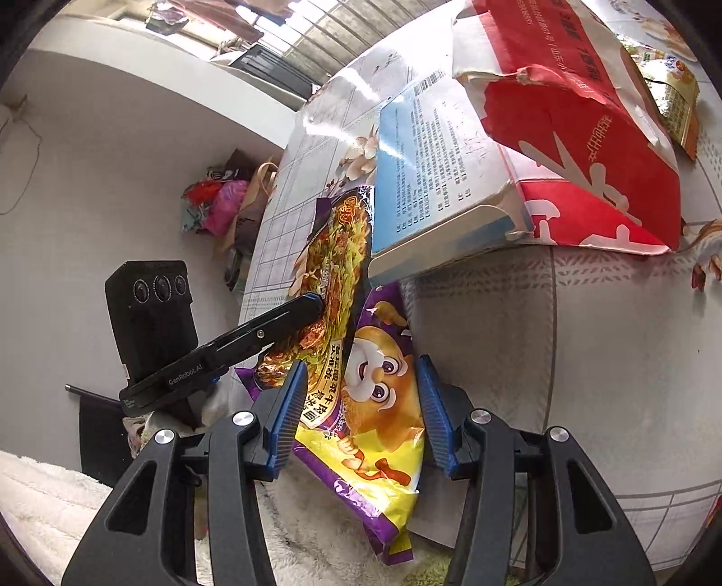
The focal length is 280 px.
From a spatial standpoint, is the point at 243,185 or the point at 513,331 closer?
the point at 513,331

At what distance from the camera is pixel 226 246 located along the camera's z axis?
49.06 inches

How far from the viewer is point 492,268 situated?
111mm

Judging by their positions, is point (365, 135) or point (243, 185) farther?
point (243, 185)

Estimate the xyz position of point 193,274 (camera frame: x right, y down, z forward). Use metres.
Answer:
(-0.935, -0.130, 1.377)

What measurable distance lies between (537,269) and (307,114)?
18.74 inches

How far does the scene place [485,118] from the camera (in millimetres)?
65

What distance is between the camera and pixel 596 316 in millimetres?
72

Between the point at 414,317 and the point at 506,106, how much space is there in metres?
0.102

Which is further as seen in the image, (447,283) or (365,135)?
(365,135)

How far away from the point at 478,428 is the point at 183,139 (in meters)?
1.534

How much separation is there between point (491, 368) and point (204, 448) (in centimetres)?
10.6

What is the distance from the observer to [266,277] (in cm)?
29.1

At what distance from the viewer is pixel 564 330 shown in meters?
0.081

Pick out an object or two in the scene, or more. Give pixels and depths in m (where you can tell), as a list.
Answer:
- torn red bag (586, 148)
- small gold packet (672, 90)
- flowered tablecloth (564, 360): 0.078 m

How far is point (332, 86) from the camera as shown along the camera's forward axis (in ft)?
1.239

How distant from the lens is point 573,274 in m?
0.083

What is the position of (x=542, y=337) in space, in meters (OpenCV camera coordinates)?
(0.069, 0.015, 0.087)
